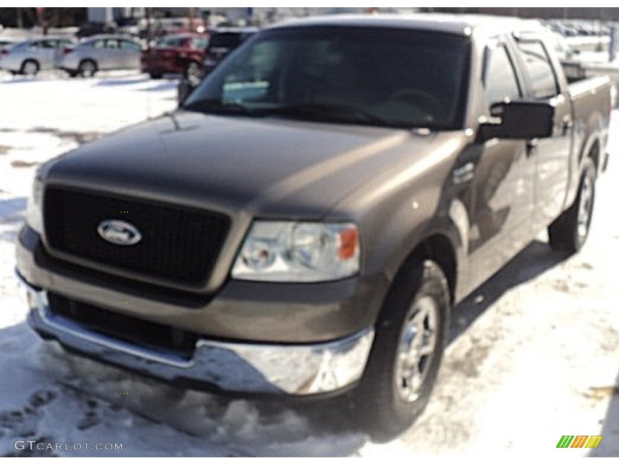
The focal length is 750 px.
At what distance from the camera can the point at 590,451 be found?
10.5 ft

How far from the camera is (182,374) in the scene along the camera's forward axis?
288 cm

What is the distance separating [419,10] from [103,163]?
21.0 meters

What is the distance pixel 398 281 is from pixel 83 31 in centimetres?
4473

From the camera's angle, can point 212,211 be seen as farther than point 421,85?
No

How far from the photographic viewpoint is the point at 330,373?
286 cm

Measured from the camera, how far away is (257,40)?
4664mm

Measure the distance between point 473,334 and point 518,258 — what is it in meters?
1.67

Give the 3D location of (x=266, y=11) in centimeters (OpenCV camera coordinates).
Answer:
(-209, -1083, 3653)

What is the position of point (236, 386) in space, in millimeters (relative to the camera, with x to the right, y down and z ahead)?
(-280, 592, 2846)

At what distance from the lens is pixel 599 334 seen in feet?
14.5

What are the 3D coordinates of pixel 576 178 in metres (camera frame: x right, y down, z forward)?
(1.98, -0.40, 5.51)

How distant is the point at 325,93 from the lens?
13.0ft

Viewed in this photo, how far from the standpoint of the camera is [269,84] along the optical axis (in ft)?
13.8

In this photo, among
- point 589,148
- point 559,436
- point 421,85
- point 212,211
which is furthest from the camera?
point 589,148

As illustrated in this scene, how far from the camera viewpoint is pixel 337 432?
10.8ft

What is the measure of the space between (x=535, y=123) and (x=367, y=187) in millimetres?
1159

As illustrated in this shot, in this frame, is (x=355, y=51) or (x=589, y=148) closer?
(x=355, y=51)

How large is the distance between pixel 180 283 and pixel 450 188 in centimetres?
134

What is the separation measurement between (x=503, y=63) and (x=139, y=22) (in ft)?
174

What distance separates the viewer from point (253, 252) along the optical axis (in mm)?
2783

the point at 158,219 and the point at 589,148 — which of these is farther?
the point at 589,148

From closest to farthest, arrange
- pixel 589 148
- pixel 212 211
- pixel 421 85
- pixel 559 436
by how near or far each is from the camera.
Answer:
pixel 212 211 < pixel 559 436 < pixel 421 85 < pixel 589 148
